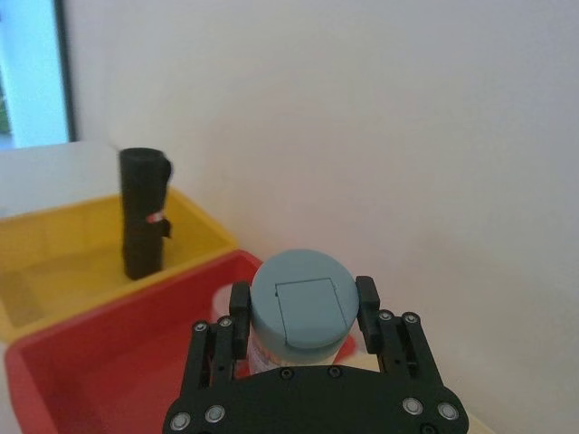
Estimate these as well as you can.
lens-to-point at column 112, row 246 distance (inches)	18.3
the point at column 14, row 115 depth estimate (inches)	46.8
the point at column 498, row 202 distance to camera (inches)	11.1
